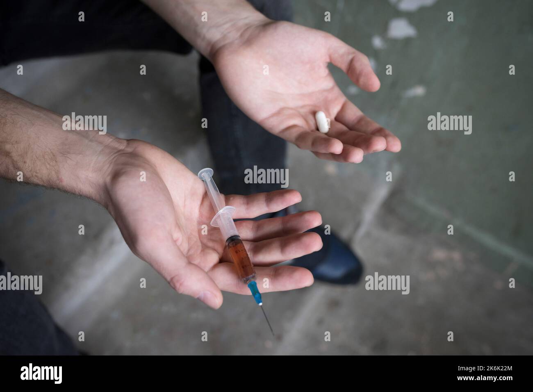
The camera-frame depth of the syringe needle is 409 millimetres.
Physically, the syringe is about 145 millimetres in length.
